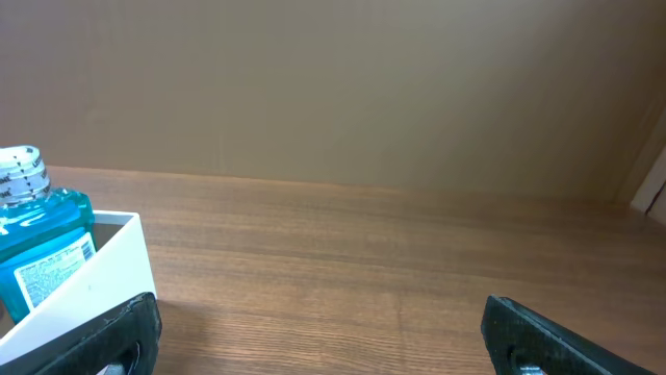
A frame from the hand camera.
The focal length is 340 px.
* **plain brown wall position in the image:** (343, 83)
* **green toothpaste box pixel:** no green toothpaste box in view
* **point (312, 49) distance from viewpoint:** 537 mm
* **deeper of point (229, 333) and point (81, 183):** point (81, 183)
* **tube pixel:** no tube in view
